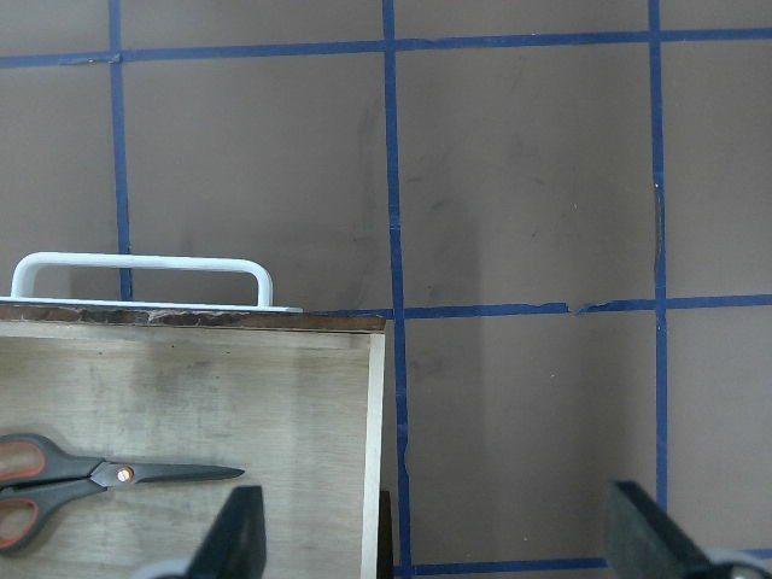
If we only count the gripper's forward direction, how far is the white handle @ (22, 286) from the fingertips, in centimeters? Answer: 20.6 centimeters or so.
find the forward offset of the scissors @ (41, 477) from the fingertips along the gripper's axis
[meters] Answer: The scissors @ (41, 477): 0.202 meters.
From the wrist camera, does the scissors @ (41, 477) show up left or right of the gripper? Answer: left
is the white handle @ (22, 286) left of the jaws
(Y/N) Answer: Y.
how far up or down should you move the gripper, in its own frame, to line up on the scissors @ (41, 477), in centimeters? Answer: The gripper should go 8.5 centimeters down.
